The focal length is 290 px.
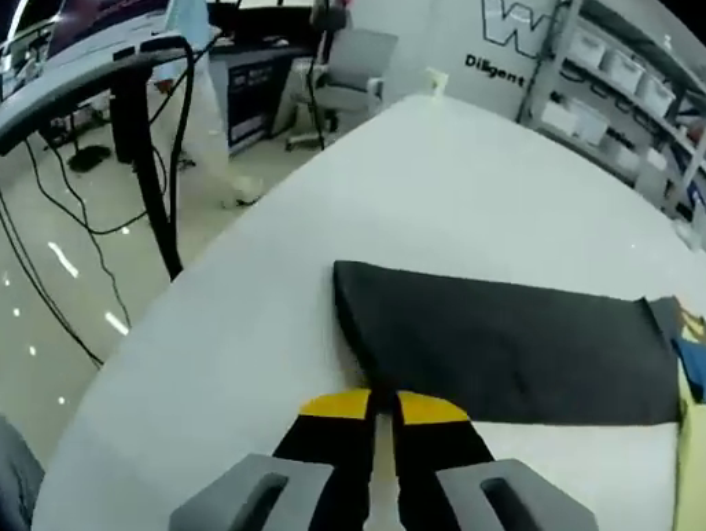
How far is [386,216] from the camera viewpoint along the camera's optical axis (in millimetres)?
234

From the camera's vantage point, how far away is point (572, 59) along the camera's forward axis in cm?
109.5

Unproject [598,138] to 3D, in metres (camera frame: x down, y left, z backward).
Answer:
(-0.987, -1.852, -1.484)

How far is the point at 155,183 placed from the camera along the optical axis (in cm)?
36.8

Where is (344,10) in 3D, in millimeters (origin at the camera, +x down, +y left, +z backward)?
(-1946, 138, -1606)

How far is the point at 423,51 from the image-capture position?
6.159 feet

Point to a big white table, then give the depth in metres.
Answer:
[517, 220], 0.270 metres

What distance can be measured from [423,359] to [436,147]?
1.082ft

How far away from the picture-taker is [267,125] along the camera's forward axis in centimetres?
196.5

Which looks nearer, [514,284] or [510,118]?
[514,284]

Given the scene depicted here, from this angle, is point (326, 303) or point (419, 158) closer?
point (326, 303)

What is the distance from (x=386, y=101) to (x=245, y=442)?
2.443 meters

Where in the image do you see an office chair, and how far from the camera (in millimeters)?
(352, 69), 1783 millimeters

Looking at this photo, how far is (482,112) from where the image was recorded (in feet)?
2.401

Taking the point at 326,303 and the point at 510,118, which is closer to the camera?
the point at 326,303

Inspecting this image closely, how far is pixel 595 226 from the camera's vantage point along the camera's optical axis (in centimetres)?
31.4

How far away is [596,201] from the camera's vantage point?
1.320ft

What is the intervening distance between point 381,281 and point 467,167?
25.5 centimetres

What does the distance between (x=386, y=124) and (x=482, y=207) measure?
230 millimetres
